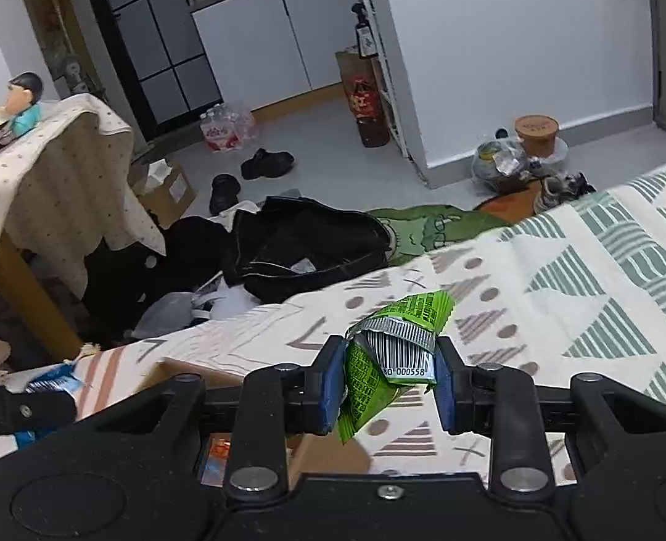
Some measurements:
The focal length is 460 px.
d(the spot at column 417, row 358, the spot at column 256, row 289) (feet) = 3
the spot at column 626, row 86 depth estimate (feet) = 4
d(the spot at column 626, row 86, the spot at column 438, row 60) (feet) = 2
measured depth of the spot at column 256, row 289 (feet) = 3
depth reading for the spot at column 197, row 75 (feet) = 9
